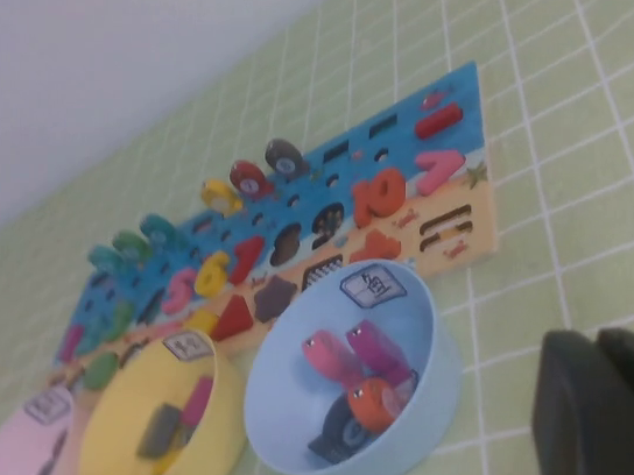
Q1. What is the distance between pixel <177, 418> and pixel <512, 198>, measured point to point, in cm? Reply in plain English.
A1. The distance from pixel <177, 418> to pixel <512, 198> is 25.3cm.

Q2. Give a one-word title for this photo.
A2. Sorting

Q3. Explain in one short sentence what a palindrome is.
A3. A palindrome is a word or phrase that reads the same forwards and backwards.

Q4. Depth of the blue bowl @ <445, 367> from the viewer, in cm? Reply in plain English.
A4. The distance from the camera to the blue bowl @ <445, 367> is 32.5cm.

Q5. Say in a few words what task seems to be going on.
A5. sorting toy pieces into bowls

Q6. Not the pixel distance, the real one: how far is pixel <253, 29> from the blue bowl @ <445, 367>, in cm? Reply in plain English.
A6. The distance from pixel <253, 29> to the blue bowl @ <445, 367> is 55.2cm.

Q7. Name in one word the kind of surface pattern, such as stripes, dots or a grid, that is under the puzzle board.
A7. grid

